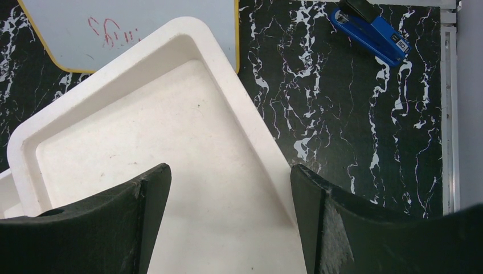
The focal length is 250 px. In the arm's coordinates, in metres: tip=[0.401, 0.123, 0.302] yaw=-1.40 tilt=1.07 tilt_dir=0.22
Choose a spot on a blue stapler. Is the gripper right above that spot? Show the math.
Blue stapler: pixel (356, 18)
Spot straight below the gripper: (236, 173)
Error right in the image ≈ 0.189 m
Error up in the image ≈ 0.274 m
Image right, in the arm's axes = (cos(yaw), sin(yaw)) = (cos(-1.40), sin(-1.40)) = (0.170, -0.985)
Image up, in the arm's axes = (-sin(yaw), cos(yaw)) = (0.985, 0.170)
Move = error right × image right + error up × image up = 0.189 × (0.170, -0.985) + 0.274 × (0.985, 0.170) = (0.302, -0.140) m
Target = tip + move = (0.401, 0.123) + (0.302, -0.140) = (0.703, -0.017) m
Length of the move = √(0.302² + (-0.140)²) = 0.333 m
Lined up (within 0.02 m)? 0.333 ≥ 0.02, so no
